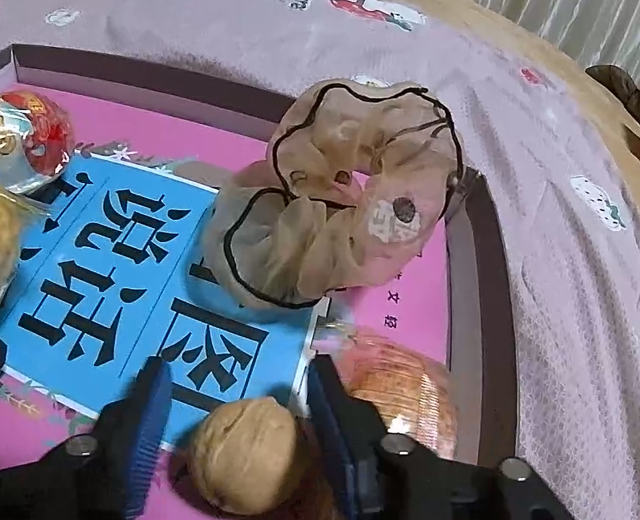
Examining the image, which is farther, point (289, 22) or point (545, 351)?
point (289, 22)

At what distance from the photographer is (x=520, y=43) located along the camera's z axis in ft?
2.650

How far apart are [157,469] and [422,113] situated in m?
0.159

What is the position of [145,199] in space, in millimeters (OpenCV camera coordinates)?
(-77, -27, 170)

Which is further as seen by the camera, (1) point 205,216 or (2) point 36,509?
(1) point 205,216

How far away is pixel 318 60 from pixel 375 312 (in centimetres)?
21.8

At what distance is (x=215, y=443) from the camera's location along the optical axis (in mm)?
96

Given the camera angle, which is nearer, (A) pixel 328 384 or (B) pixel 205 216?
(A) pixel 328 384

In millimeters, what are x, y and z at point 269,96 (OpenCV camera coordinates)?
(-25, -88, 206)

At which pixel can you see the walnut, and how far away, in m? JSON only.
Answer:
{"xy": [246, 451], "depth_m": 0.095}

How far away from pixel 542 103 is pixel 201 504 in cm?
53.8

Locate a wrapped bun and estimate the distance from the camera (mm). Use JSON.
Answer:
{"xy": [405, 388], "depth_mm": 118}

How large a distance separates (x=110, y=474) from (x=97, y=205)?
0.424 ft

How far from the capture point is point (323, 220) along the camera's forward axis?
146mm

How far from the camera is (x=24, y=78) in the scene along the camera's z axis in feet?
0.642

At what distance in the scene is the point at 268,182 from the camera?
158mm

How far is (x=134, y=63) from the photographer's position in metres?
0.197

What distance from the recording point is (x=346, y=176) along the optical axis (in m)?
0.163

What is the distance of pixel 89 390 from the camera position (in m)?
0.114
